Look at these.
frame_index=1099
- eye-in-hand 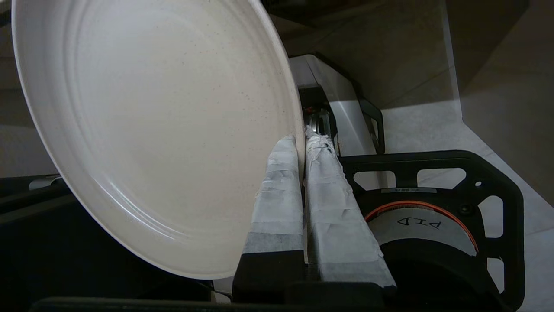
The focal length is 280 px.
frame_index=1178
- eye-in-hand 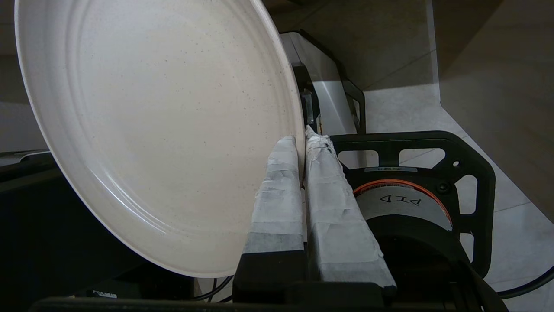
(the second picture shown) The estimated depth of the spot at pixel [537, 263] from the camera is 114.3cm.
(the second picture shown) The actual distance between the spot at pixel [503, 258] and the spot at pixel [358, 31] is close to 112.7cm.
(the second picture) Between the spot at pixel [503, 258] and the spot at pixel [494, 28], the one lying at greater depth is the spot at pixel [503, 258].
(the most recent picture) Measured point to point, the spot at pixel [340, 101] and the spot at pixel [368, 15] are 35.5cm apart.
